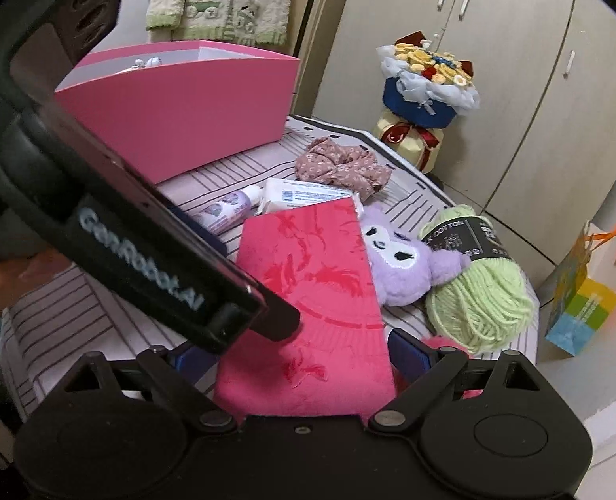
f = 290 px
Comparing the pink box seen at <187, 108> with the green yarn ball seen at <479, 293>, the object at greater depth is the pink box.
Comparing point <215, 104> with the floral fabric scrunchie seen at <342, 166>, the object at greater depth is the floral fabric scrunchie seen at <342, 166>.
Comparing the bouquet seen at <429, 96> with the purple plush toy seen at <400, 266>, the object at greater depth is the bouquet.
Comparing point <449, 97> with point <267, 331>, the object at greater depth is point <449, 97>.
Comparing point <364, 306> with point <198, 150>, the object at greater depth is point <198, 150>.
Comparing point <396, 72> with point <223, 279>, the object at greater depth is point <396, 72>.
